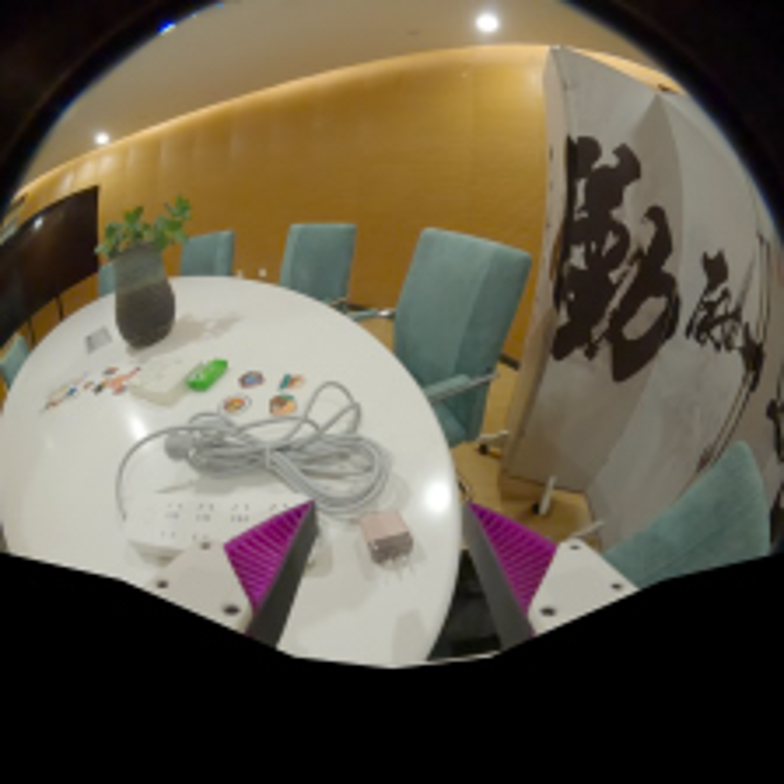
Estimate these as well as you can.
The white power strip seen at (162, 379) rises 3.0cm from the table.
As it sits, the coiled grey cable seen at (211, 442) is 6.8cm tall.
